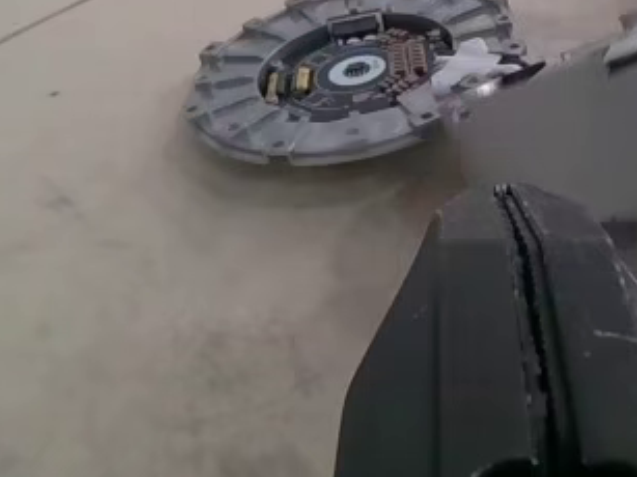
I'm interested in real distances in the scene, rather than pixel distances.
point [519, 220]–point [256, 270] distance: 11 centimetres
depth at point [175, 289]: 18 centimetres
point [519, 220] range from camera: 8 centimetres
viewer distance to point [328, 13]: 23 centimetres
